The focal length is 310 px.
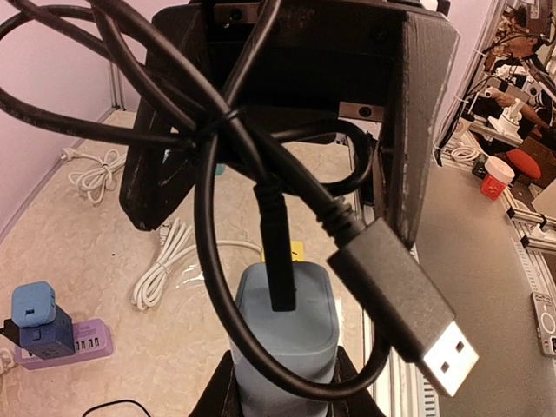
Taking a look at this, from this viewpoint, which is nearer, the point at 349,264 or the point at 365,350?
the point at 349,264

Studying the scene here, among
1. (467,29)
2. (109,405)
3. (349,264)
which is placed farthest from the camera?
(467,29)

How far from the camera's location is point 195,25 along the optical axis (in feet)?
0.321

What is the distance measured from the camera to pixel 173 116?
2.72 inches

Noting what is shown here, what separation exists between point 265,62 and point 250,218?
483 mm

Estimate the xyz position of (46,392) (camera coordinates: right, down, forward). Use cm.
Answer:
(-33.2, 26.1, 29.3)

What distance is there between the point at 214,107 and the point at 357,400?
0.250 feet

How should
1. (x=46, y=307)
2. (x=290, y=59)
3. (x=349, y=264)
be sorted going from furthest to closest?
(x=46, y=307) → (x=290, y=59) → (x=349, y=264)

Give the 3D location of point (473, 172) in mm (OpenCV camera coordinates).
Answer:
(626, -118, 852)

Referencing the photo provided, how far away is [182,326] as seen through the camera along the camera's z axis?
41.7 cm

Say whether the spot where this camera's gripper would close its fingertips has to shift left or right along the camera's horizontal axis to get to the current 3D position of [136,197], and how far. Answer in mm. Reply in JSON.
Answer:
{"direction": "left", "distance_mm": 43}

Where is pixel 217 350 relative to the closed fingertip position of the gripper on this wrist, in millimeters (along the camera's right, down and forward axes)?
(-89, 151, 306)

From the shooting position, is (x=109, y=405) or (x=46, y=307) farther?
(x=109, y=405)

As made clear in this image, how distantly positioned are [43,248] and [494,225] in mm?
1052

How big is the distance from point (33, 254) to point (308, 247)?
1.728 ft

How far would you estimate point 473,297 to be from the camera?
0.517 meters

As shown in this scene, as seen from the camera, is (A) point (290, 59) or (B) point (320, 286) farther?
(A) point (290, 59)

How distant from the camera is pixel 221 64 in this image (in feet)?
0.394

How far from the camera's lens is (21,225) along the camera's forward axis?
47.6cm

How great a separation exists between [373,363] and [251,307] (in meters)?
0.033

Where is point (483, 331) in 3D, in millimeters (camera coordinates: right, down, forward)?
(390, 233, 463)

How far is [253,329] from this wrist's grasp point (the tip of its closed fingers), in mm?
34

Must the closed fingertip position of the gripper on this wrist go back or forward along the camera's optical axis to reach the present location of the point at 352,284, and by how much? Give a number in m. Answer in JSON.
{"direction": "back", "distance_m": 0.034}

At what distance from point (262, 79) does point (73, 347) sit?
0.419m

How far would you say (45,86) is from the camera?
52.1 centimetres

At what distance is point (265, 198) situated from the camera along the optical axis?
0.224 feet

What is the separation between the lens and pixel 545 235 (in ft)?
2.202
